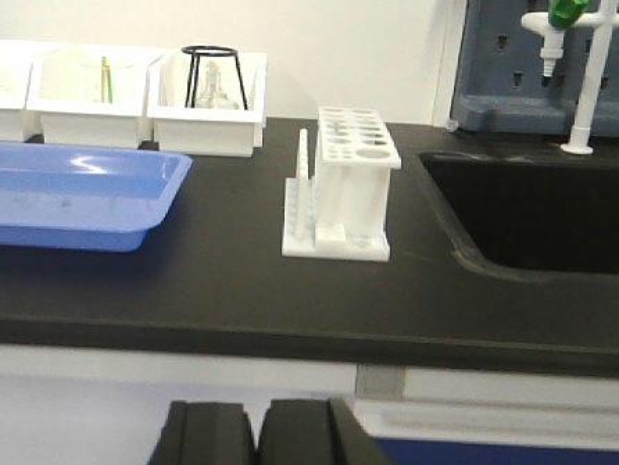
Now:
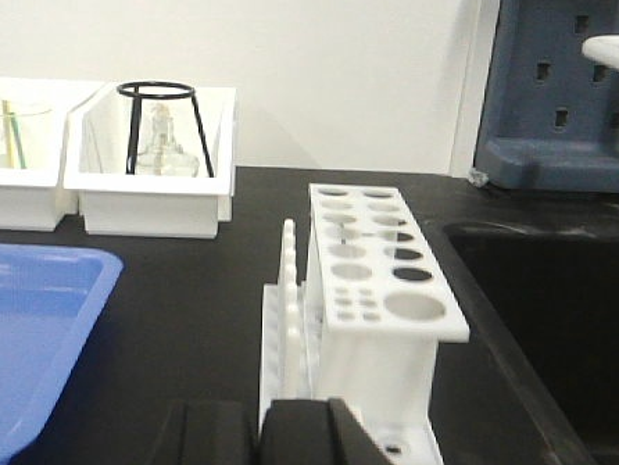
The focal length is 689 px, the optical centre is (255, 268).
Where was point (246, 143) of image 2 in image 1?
[274, 99]
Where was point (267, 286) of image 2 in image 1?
[288, 179]
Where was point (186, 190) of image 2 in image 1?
[231, 119]
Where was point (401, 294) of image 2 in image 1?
[366, 149]
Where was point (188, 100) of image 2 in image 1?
[232, 58]
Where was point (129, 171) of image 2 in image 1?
[190, 106]
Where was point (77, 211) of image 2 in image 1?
[151, 138]
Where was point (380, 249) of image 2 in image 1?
[358, 133]
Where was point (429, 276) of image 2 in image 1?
[384, 143]
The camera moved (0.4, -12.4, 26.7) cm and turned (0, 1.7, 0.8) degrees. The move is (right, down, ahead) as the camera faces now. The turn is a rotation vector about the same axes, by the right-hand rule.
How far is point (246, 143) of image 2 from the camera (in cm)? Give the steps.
Match in image 1: (274, 99)
Lens distortion: small
Without the rotation = (274, 99) rotated by (0, -1.7, -0.8) degrees = (251, 99)
Disparity in y = 99 - 143 = -44 px
Pixels from centre = 99 - 268 = -169 px
Depth = (focal length · move down - pixels from centre · move ahead) / disparity = (689 · (-12.4) - (-169) · 26.7) / (-44) = (-8543.6 - (-4512.3)) / (-44) = -4031.3 / (-44) = 91.6 cm
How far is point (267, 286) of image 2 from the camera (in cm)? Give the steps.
Match in image 1: (288, 179)
Lens distortion: small
Without the rotation = (288, 179) rotated by (0, -1.7, -0.8) degrees = (266, 179)
Disparity in y = 179 - 286 = -107 px
Pixels from centre = 179 - 268 = -89 px
Depth = (focal length · move down - pixels from centre · move ahead) / disparity = (689 · (-12.4) - (-89) · 26.7) / (-107) = (-8543.6 - (-2376.3)) / (-107) = -6167.3 / (-107) = 57.6 cm
